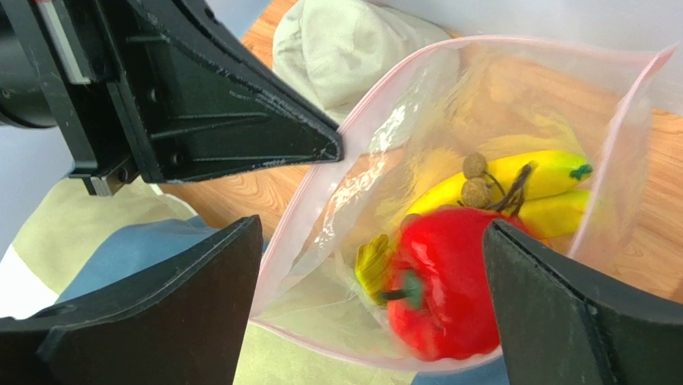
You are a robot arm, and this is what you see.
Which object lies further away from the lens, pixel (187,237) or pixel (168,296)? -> pixel (187,237)
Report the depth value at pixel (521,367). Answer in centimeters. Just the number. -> 11
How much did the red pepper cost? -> Can't tell from the photo.
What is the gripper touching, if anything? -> It appears to be touching the edge of the plastic bag.
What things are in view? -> A clear plastic bag, a red pepper, yellow bananas, small brown balls, cloth, a wooden surface and a black gripper.
